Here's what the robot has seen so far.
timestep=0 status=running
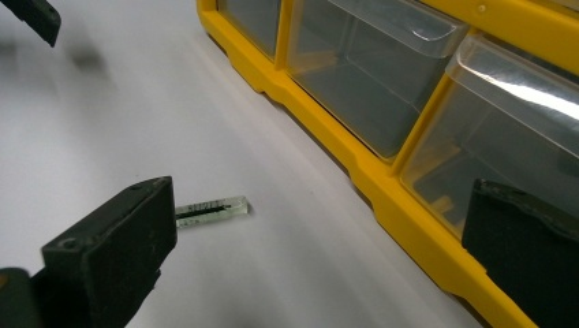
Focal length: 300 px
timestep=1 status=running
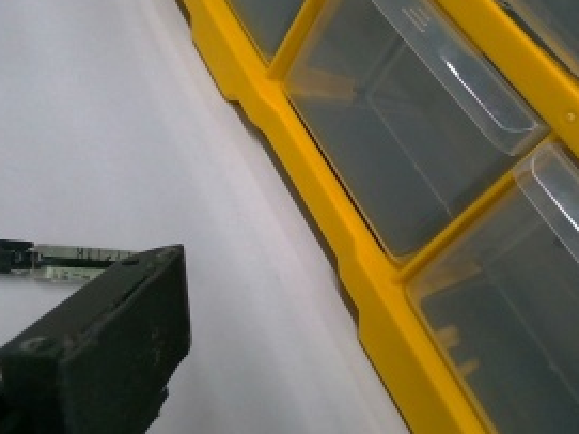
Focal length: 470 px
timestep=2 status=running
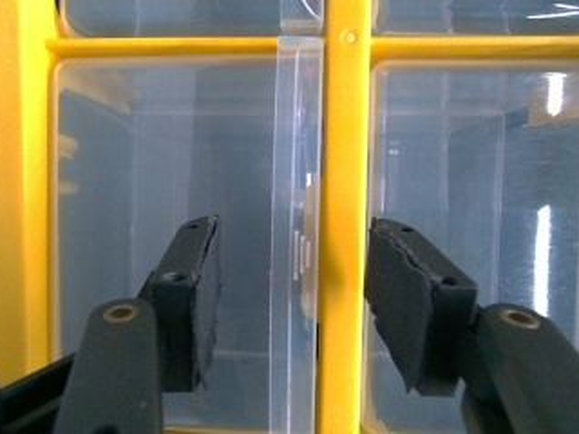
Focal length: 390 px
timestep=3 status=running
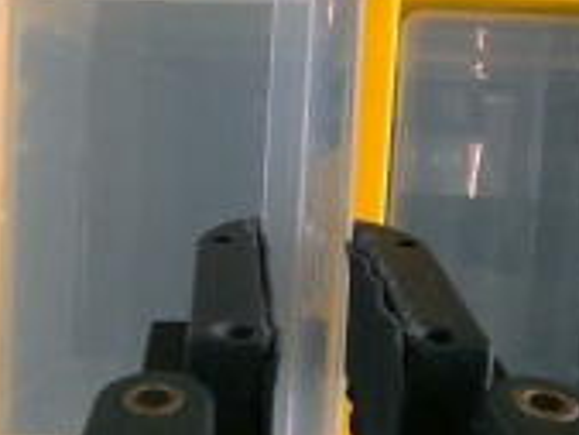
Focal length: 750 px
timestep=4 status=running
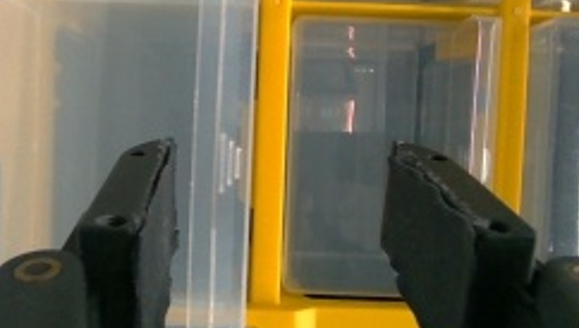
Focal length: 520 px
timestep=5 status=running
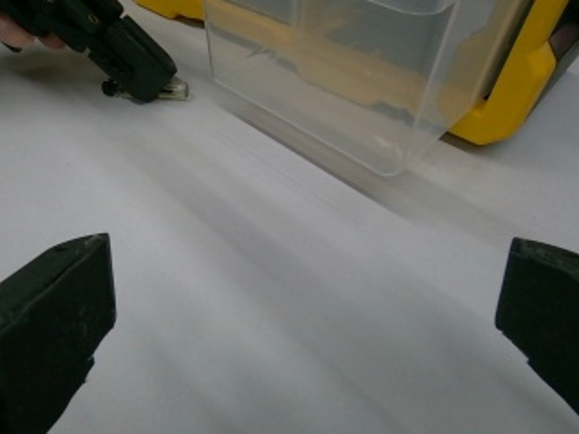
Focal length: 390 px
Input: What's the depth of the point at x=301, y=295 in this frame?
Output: 15.0 cm
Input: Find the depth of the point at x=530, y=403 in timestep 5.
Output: 12.9 cm
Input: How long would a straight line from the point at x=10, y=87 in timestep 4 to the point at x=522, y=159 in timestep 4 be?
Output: 19.0 cm
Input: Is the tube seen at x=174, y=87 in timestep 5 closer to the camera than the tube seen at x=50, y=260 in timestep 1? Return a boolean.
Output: false
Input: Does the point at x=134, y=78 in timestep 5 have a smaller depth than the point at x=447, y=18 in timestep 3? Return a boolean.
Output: false
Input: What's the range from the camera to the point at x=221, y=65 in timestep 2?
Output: 11.7 cm
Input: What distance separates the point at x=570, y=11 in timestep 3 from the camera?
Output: 18.6 cm
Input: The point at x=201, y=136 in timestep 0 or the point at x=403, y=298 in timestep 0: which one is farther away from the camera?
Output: the point at x=201, y=136 in timestep 0
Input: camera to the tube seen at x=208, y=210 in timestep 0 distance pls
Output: 15.8 cm
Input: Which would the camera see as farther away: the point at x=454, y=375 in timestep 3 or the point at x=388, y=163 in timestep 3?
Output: the point at x=388, y=163 in timestep 3
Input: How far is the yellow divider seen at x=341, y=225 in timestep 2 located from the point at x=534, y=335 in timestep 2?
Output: 5.6 cm
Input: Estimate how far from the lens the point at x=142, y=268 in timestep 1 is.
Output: 8.4 cm
